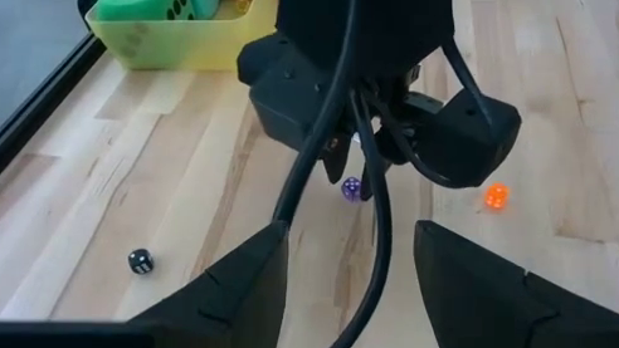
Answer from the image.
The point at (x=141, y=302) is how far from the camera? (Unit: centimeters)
29.8 cm.
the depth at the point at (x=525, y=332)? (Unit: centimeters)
6.0 cm.
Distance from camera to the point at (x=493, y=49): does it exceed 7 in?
Yes.
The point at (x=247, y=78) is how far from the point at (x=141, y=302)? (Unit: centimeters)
17.8 cm.
